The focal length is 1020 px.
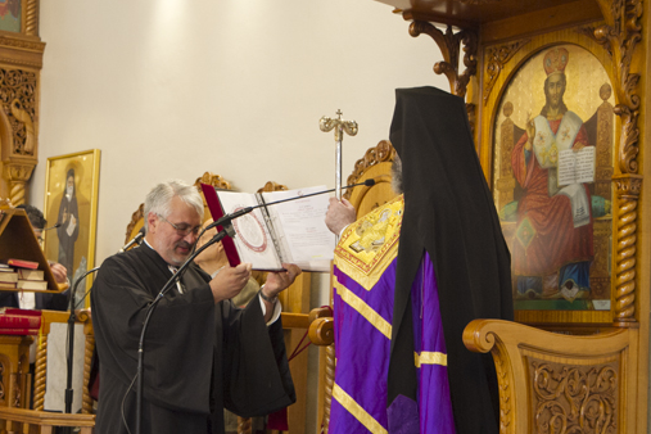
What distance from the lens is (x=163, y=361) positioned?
3583 mm

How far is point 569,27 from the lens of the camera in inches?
150

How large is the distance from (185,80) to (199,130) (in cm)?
43

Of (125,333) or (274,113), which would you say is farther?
(274,113)

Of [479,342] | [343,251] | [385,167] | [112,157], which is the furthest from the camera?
[112,157]

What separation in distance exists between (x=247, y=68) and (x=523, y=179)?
108 inches

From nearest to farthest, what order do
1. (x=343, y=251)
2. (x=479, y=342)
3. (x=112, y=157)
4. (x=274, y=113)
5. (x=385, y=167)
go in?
1. (x=479, y=342)
2. (x=343, y=251)
3. (x=385, y=167)
4. (x=274, y=113)
5. (x=112, y=157)

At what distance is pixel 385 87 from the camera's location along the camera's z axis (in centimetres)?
518

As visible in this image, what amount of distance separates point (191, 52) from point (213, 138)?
2.34 ft

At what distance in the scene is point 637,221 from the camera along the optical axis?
3.45 meters

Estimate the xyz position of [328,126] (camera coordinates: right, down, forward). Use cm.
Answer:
(1, -39, 441)

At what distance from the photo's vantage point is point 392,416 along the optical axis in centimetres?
309

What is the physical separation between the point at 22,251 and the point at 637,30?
341 centimetres

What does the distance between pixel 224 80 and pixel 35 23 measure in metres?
3.04

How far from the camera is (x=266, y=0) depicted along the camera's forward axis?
617 cm

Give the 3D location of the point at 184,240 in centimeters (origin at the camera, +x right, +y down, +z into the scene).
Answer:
(-54, 9, 386)

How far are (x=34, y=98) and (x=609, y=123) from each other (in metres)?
6.18

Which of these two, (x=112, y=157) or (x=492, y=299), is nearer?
(x=492, y=299)

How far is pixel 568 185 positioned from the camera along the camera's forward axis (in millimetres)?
3750

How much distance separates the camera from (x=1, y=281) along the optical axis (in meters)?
5.16

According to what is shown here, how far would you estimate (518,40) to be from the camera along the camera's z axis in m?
4.00

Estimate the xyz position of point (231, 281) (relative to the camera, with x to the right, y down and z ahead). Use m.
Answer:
(-0.33, 0.23, 3.52)

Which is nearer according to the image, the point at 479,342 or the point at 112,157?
the point at 479,342
